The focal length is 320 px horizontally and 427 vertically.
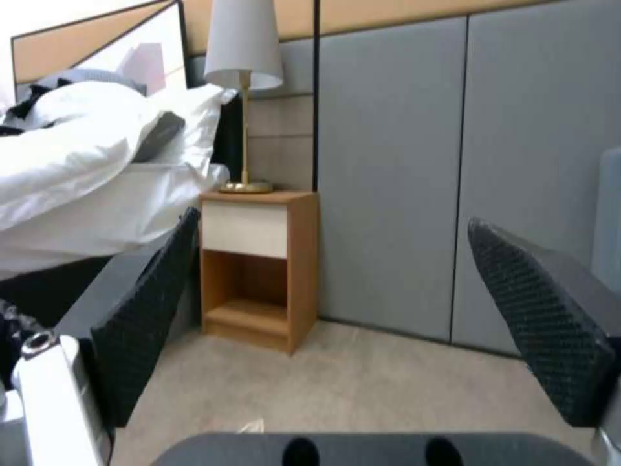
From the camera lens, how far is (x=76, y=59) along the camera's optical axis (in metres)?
1.711

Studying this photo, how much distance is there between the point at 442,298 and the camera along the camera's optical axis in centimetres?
116.7

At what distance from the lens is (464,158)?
3.549ft

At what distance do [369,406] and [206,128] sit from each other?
38.62 inches

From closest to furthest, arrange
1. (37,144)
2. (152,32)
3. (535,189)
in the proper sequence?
(37,144) → (535,189) → (152,32)

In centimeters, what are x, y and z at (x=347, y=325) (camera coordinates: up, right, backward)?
(-28.2, 14.2, -132.4)

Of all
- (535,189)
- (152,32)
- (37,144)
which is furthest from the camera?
(152,32)

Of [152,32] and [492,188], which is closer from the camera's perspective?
[492,188]

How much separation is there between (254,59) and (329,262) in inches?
25.48

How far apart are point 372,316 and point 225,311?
23.24 inches

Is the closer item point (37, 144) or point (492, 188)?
point (37, 144)

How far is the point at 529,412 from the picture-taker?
2.765ft

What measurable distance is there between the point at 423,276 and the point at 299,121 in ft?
2.189

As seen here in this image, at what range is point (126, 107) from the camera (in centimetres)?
98.2

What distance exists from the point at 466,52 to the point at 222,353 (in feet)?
3.701

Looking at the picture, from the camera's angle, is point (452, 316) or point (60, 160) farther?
point (452, 316)

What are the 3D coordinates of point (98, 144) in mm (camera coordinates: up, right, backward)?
(180, -568, -830)

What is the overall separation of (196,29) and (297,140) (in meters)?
0.639

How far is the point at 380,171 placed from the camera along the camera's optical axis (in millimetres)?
1198

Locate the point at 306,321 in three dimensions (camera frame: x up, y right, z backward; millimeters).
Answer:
(-255, -26, -1239)

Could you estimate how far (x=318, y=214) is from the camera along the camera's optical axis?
130.4 cm

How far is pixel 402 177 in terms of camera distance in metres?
1.169

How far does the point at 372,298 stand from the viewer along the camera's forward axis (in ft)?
4.167
